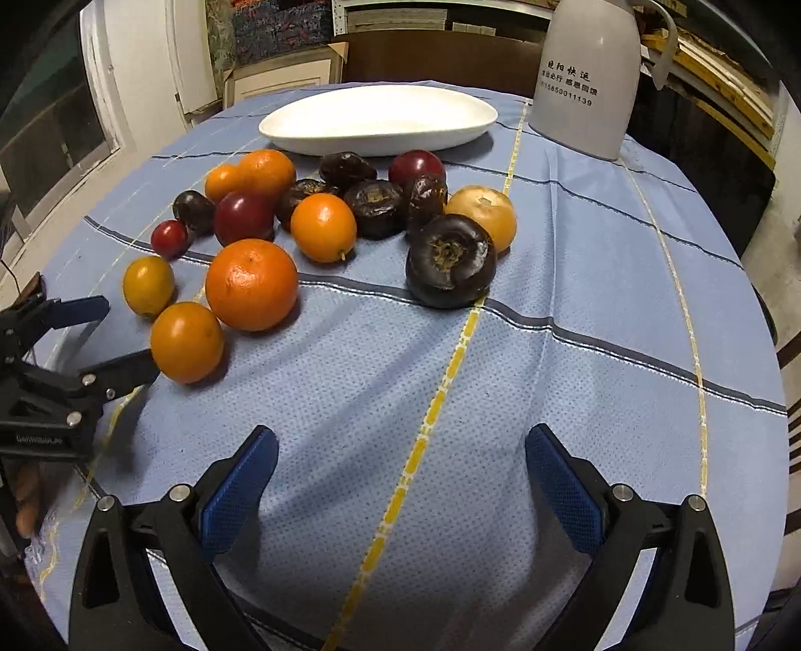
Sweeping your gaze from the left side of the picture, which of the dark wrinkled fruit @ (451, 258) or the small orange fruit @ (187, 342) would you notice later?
the dark wrinkled fruit
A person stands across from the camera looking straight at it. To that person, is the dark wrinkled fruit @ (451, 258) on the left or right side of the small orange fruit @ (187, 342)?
left
